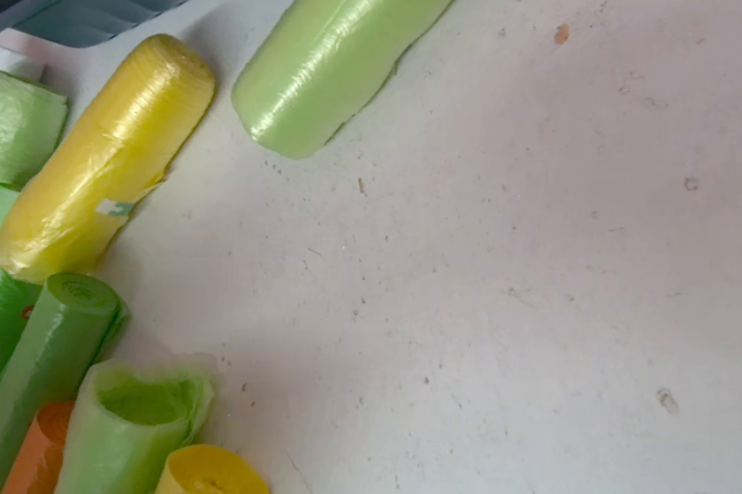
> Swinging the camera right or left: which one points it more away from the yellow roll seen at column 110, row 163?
right
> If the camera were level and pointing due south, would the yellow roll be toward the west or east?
east
